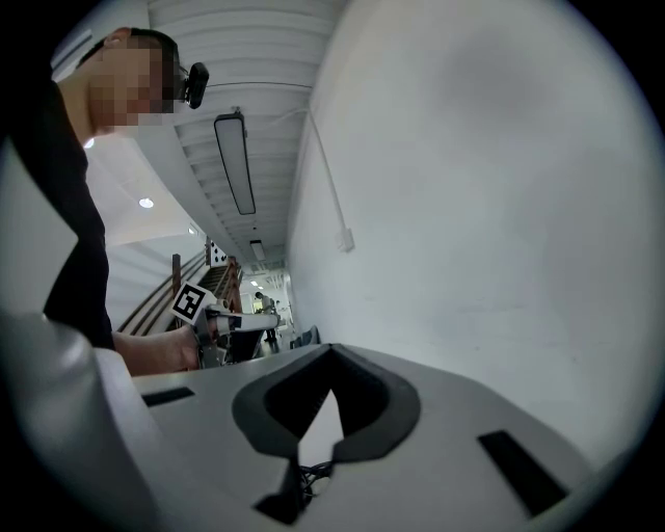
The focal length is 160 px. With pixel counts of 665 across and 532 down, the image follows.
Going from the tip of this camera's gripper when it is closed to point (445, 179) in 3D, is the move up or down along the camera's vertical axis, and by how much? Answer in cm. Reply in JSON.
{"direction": "up", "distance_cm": 23.0}

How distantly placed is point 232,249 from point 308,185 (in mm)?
2539

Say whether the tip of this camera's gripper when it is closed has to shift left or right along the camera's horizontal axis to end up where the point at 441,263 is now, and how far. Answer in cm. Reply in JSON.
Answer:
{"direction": "right", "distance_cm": 24.5}

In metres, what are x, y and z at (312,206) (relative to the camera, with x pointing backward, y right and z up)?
(-1.129, -0.162, 0.438)

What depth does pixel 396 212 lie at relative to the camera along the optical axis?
0.413 m

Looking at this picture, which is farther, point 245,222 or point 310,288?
point 245,222

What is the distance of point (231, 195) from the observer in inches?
68.43

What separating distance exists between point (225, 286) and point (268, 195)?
71.58 inches

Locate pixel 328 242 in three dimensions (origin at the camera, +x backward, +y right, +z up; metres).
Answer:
(-0.922, -0.030, 0.131)

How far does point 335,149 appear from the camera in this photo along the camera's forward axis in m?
0.669

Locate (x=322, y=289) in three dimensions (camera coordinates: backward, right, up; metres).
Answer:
(-1.200, -0.087, -0.191)

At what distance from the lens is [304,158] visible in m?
1.162

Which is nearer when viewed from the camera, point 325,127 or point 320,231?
point 325,127

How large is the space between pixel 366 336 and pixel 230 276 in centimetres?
308.3

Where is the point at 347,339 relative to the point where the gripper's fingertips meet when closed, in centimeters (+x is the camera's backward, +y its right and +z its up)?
(-76.4, 8.7, -38.6)

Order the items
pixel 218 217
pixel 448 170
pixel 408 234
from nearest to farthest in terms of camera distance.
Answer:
pixel 448 170, pixel 408 234, pixel 218 217

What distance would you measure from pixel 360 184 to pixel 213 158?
1.603 meters

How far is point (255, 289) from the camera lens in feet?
19.449

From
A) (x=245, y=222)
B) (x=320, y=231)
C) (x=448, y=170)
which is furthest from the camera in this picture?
(x=245, y=222)

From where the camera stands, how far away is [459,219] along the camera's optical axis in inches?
10.01

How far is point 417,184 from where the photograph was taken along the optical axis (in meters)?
0.329

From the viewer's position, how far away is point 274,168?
154.1 cm

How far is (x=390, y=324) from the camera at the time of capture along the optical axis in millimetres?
500

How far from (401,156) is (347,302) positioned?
67.6 cm

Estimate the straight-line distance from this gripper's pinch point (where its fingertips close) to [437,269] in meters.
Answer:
0.327

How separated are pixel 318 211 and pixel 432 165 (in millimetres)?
812

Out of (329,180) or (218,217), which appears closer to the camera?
(329,180)
